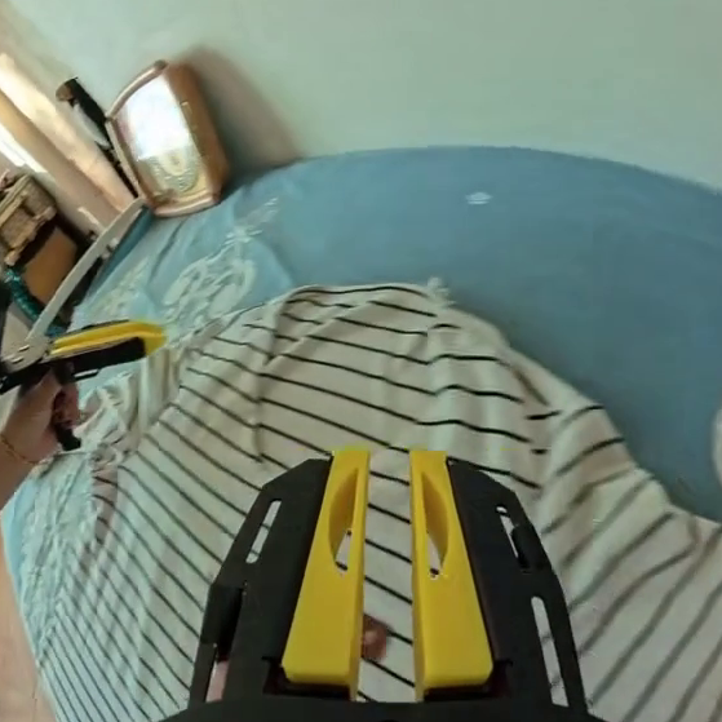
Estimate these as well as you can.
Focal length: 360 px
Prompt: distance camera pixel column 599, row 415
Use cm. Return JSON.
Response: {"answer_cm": 20.7}

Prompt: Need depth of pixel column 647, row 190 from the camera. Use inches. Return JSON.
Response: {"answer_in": 12.8}

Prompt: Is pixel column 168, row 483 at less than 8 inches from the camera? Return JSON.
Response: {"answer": false}

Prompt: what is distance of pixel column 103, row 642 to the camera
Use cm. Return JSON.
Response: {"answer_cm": 26.9}

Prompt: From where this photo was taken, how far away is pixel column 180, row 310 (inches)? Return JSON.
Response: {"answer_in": 22.6}

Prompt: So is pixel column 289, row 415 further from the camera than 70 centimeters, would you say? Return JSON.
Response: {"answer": false}

